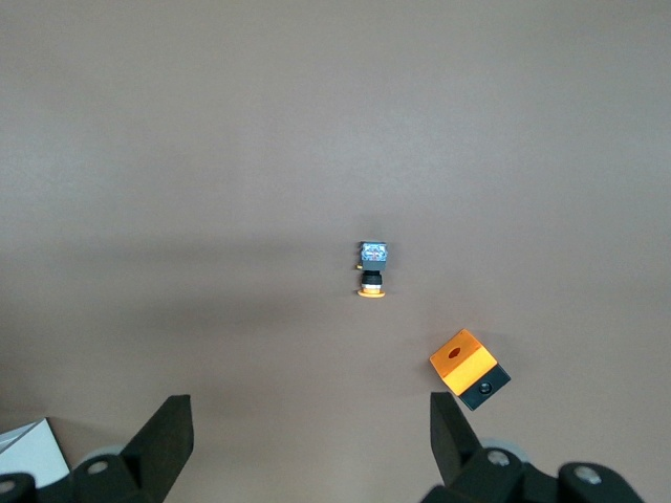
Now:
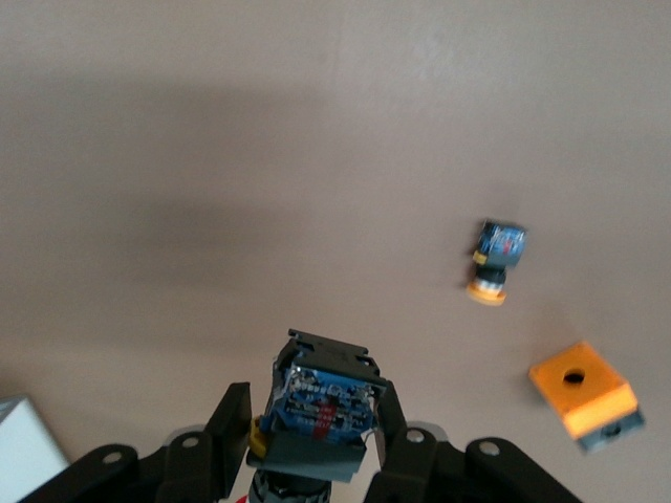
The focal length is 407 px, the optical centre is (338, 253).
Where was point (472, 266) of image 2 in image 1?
[358, 276]
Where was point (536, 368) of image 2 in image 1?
[433, 356]
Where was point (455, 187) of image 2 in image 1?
[333, 221]
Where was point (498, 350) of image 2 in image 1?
[398, 342]
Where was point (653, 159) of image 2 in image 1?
[463, 186]
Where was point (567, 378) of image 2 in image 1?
[450, 355]
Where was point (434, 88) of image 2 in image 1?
[305, 161]
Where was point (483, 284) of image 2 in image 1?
[367, 286]
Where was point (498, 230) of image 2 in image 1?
[366, 244]
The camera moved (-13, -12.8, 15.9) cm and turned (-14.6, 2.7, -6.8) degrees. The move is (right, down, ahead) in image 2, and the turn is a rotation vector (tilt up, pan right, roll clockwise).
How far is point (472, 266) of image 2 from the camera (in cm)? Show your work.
Same point in image 1: (358, 276)
Lens distortion: small
Corrected for the turn = (358, 276) rotated by (14.6, -2.7, 6.8) degrees = (342, 173)
Shift in x = 342 - 472 = -130 px
Pixels from centre = 342 - 338 = 4 px
Depth = (focal length * move right - pixels from centre * move ahead) / shift = (407 * (-13) - 4 * 15.9) / (-130) = (-5291 - 63.6) / (-130) = -5354.6 / (-130) = 41.2 cm
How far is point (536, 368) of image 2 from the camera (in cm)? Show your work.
Same point in image 1: (433, 356)
Lens distortion: small
Corrected for the turn = (433, 356) rotated by (14.6, -2.7, 6.8) degrees = (404, 259)
Shift in x = 404 - 536 = -132 px
Pixels from centre = 404 - 338 = 66 px
Depth = (focal length * move right - pixels from centre * move ahead) / shift = (407 * (-13) - 66 * 15.9) / (-132) = (-5291 - 1049.4) / (-132) = -6340.4 / (-132) = 48.0 cm
